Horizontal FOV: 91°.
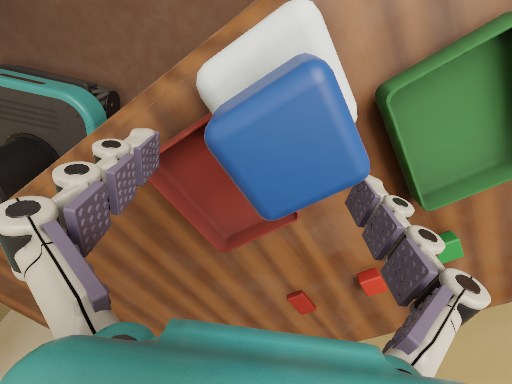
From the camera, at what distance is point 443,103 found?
0.742 ft

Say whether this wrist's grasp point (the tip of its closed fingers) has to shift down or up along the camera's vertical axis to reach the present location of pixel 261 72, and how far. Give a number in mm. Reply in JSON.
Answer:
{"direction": "up", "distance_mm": 35}

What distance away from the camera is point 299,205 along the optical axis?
7.0 cm

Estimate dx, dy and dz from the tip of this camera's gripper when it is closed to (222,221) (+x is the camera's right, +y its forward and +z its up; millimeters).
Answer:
(-43, 160, -50)

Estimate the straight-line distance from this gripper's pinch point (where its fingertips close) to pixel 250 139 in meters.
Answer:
0.090

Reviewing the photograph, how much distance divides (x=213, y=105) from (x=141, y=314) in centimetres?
44.5

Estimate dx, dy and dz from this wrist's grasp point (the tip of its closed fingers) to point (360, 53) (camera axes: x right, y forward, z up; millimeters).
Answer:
(85, 60, 102)

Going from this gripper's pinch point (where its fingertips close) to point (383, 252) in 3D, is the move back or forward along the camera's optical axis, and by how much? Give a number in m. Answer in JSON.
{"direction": "back", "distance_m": 0.031}

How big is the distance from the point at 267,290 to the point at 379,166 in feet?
0.800

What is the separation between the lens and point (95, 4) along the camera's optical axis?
88.8cm

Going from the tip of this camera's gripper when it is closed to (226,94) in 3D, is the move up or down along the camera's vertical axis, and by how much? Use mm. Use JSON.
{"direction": "up", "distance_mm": 28}

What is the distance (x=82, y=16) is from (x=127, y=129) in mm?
1003

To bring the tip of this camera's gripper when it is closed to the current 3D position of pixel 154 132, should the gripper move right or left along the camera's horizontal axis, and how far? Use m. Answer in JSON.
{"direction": "left", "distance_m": 0.056}

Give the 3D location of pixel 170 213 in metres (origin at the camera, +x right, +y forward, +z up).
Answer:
(-0.105, 0.308, -0.026)

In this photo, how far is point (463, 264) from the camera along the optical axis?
13.50 inches

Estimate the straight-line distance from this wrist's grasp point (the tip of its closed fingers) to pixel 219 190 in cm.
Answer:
14.3

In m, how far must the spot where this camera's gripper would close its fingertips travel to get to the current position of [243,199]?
0.144

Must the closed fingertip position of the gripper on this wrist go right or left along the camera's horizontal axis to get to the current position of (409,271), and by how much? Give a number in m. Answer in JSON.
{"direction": "right", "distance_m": 0.058}

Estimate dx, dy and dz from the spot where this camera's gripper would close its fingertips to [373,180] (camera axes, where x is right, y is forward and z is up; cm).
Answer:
(6.4, -0.8, -0.7)

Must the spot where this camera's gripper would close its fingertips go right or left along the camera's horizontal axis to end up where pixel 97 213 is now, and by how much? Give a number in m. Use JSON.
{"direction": "left", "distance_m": 0.059}
